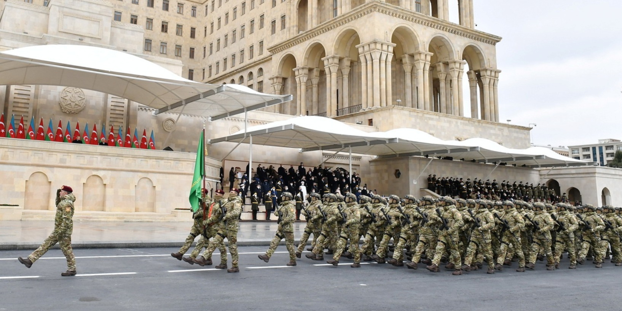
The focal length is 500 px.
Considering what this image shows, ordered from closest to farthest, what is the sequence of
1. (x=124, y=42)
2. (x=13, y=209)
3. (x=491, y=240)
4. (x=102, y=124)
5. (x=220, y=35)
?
(x=491, y=240)
(x=13, y=209)
(x=102, y=124)
(x=124, y=42)
(x=220, y=35)

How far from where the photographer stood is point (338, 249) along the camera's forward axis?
12.1m

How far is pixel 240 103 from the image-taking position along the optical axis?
25.9 meters

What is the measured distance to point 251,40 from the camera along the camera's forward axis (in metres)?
55.4

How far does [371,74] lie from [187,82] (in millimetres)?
19615

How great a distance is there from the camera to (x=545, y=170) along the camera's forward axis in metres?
42.4

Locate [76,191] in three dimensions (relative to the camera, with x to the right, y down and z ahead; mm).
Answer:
(-10130, 1539, 21828)

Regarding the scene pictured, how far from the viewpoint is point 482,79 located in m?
46.6

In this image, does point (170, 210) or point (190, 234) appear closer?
point (190, 234)

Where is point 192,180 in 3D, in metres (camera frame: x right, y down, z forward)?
(-5.71, 1.18, 24.23)

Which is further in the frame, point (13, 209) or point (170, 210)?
point (170, 210)

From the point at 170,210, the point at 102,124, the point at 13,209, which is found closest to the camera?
the point at 13,209

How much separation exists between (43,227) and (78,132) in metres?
10.5

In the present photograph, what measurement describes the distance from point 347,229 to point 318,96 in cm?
3651

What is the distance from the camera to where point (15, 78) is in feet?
76.5

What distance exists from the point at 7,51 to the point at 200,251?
48.2 feet

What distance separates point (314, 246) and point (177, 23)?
54.7 m

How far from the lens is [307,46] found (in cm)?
4412

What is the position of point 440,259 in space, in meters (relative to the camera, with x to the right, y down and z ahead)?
(3.10, 2.50, 12.06)

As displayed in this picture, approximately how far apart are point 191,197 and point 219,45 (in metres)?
49.8

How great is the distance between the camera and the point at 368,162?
35938mm

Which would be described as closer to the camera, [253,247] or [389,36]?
[253,247]

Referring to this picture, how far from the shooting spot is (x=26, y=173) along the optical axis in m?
21.0
